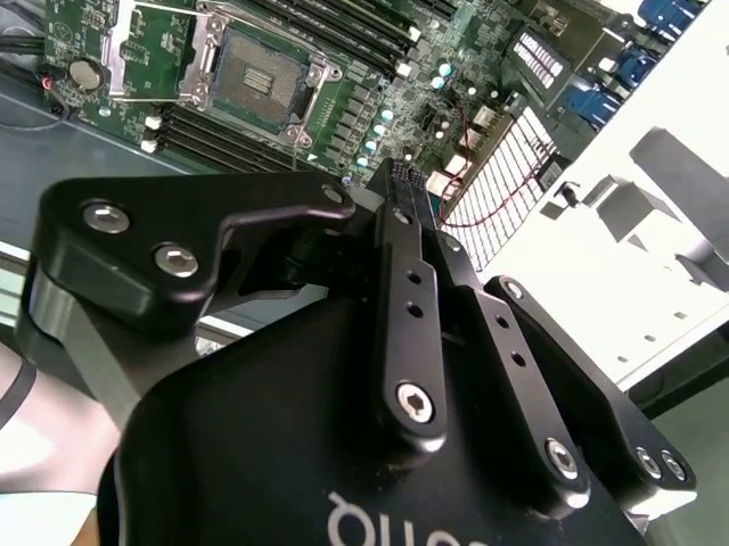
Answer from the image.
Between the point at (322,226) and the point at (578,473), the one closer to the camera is the point at (578,473).
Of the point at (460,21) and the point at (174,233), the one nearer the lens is the point at (174,233).
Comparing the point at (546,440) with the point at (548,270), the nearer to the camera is the point at (546,440).
